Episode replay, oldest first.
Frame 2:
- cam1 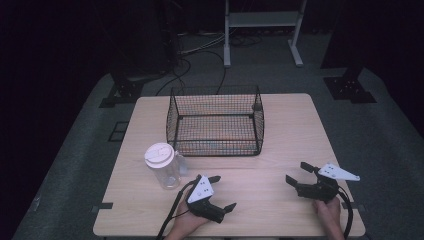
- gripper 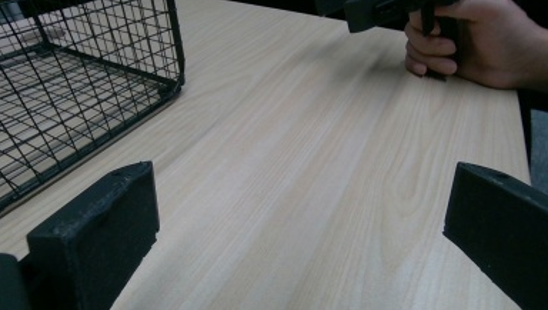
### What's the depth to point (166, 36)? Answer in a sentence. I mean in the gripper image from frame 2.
It's 38.6 cm away.

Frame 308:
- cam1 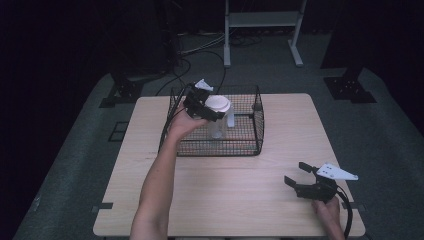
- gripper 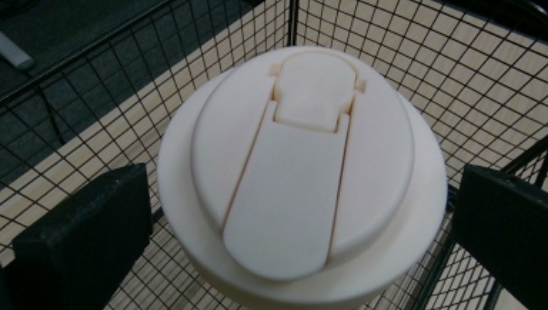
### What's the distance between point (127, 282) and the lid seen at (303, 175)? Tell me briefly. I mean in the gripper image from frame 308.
Somewhere around 22.9 cm.

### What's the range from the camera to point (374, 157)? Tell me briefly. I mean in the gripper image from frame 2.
About 21.6 cm from the camera.

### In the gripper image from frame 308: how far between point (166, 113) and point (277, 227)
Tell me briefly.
Estimated: 29.5 cm.

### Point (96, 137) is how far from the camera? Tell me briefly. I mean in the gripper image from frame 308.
31.2 cm, roughly.

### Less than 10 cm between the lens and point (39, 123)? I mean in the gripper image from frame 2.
nope

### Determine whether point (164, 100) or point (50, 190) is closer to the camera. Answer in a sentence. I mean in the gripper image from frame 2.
That would be point (50, 190).

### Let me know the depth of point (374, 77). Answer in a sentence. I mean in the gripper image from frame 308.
The camera is 8.5 cm from point (374, 77).

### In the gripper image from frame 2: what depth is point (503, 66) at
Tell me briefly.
27.3 cm, roughly.

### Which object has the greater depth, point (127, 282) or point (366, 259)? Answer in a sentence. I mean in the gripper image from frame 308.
It's point (127, 282).

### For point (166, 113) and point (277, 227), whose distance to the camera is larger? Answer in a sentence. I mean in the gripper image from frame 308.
Point (166, 113) is further.

